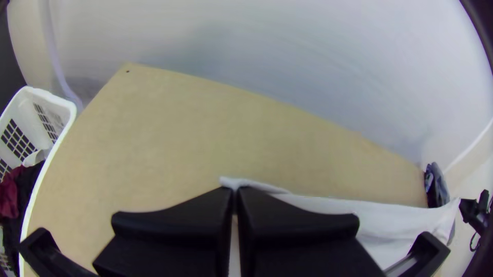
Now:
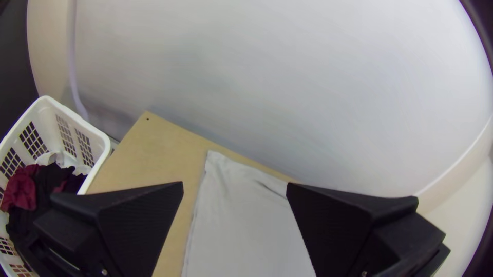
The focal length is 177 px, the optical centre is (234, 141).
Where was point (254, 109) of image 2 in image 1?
[280, 27]
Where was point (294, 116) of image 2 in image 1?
[339, 34]
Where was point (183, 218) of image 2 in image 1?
hidden
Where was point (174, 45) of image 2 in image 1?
out of view
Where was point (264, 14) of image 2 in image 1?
out of view
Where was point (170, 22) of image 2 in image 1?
out of view
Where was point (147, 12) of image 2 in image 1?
out of view
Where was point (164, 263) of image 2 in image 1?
out of view
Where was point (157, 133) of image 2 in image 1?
[139, 84]
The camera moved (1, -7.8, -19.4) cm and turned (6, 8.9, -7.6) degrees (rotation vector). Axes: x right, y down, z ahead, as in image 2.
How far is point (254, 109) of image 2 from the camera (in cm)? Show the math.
Same point in image 1: (280, 27)
Lens distortion: too large to triangulate
Depth ~ 49.8 cm
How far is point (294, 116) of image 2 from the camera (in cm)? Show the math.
Same point in image 1: (339, 34)
Lens distortion: too large to triangulate
Depth ~ 49.0 cm
